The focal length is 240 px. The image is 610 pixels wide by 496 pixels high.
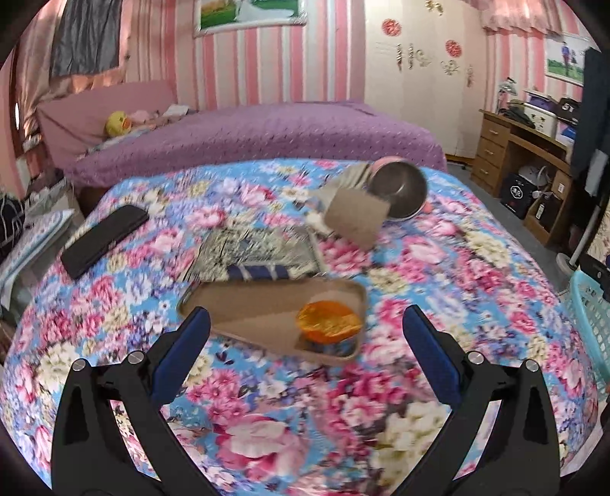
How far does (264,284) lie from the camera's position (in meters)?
0.198

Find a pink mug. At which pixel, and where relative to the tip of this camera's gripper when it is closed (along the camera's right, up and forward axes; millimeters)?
(398,191), offset (132, 107, 177)

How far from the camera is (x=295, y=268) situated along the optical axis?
184 mm

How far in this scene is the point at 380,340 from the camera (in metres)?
0.155

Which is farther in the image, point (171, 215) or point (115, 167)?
point (115, 167)

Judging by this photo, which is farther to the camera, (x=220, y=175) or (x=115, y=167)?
(x=115, y=167)

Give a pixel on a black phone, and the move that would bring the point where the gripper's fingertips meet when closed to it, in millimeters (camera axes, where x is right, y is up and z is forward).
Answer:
(103, 240), offset (-265, 38, 96)

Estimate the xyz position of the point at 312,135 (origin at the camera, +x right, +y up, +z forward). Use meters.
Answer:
(0.031, 0.425, 0.865)

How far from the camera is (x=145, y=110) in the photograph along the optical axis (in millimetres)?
1669

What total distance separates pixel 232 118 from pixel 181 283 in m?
1.289

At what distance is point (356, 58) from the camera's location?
1.928 metres

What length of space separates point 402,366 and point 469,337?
69 mm

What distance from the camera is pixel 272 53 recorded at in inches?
80.04

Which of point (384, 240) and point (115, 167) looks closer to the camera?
point (384, 240)

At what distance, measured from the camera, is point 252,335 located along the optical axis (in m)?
0.159

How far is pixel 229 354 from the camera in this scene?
0.147 meters

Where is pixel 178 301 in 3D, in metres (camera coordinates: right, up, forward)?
(-0.109, -0.050, 0.179)

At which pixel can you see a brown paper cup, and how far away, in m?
[357,221], 0.219 m

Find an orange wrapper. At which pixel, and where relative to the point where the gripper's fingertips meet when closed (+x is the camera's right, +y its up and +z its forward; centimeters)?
[329,321], offset (1.6, -1.5, 1.5)

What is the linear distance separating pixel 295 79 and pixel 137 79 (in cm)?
181.2

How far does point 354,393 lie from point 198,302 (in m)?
0.142

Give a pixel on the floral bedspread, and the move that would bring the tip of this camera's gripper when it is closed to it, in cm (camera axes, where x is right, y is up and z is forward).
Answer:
[305, 401], offset (0.1, -6.3, -0.8)

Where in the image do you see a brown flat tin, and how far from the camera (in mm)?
(267, 305), 181 mm
